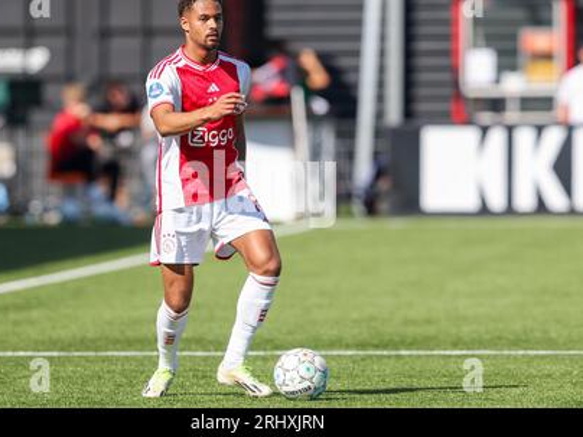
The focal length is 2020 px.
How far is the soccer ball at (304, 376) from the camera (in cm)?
1001.6
